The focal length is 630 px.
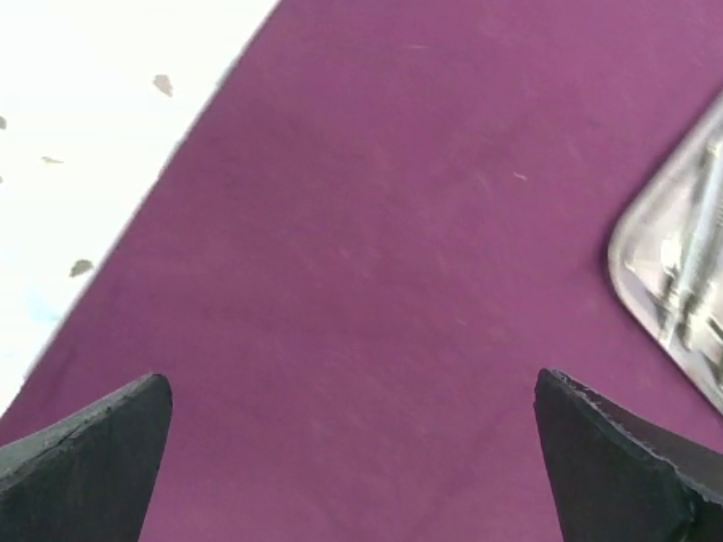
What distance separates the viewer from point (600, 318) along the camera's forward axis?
0.328 metres

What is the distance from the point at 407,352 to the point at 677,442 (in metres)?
0.208

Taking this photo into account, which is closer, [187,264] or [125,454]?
[125,454]

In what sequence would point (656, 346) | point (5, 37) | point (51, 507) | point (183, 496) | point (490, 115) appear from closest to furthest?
point (51, 507) < point (5, 37) < point (183, 496) < point (490, 115) < point (656, 346)

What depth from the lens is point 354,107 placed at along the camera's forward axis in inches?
11.27

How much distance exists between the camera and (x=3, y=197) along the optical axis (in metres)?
0.254

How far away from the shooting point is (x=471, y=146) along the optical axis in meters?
0.302

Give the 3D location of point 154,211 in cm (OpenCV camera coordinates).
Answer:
(-8.8, -2.5, 26.9)

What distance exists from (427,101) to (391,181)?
0.138ft

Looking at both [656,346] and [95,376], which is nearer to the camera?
[95,376]

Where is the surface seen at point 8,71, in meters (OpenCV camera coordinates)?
(-0.139, -0.079, 0.251)

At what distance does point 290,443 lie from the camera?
291mm

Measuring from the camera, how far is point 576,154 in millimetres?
317

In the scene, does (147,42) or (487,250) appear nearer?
(147,42)

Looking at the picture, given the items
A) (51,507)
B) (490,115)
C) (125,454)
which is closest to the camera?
(51,507)

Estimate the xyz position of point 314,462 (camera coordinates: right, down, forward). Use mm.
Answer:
(-22, 91, 295)

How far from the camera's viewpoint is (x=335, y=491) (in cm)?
29.9

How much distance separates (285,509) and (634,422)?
0.222 meters

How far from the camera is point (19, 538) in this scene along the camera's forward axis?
87mm

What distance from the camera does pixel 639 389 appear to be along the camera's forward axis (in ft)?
1.108

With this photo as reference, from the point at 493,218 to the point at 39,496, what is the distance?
25.1 cm

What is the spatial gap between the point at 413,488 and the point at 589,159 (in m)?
0.191

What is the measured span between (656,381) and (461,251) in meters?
0.141
